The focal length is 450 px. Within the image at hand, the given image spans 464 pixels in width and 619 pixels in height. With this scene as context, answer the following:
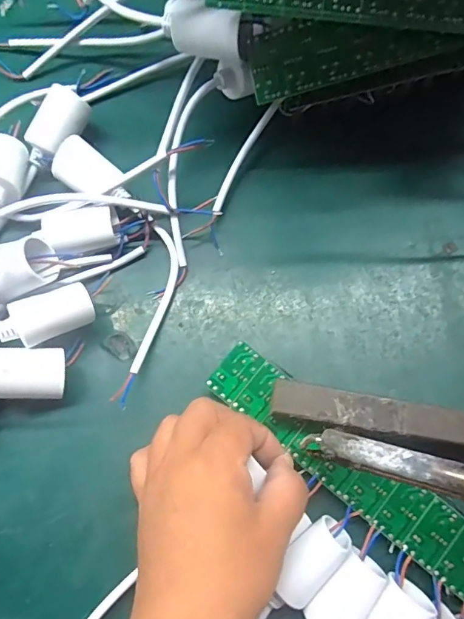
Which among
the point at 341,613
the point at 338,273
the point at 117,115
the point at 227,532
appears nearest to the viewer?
the point at 227,532

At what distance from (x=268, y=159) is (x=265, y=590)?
0.898 ft

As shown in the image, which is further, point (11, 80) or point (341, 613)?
point (11, 80)

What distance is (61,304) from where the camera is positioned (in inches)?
10.66

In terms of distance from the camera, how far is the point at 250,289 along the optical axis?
303 mm

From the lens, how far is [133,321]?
11.64 inches

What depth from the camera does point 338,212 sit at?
1.079 ft

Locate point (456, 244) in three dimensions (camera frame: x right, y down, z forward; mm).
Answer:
(156, -44, 310)

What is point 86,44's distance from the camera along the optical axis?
1.160 ft

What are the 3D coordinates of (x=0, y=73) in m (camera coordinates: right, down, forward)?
(-0.171, -0.174, 0.355)

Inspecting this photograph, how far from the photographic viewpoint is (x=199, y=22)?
0.271 metres

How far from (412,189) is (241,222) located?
12.8 cm

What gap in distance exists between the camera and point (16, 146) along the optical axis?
304mm

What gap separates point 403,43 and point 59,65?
0.247 metres

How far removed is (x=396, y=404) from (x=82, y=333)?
0.198m

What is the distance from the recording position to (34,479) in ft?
0.873

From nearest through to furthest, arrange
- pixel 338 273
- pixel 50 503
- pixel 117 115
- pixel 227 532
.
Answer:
pixel 227 532 → pixel 50 503 → pixel 338 273 → pixel 117 115

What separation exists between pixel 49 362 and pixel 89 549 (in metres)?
0.110

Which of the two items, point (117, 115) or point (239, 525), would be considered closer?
point (239, 525)

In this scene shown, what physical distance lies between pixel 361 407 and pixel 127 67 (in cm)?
30.3

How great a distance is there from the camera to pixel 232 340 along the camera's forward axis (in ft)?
0.959

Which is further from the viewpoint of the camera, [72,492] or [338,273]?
[338,273]

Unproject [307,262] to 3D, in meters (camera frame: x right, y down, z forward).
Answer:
(0.053, -0.032, 0.311)
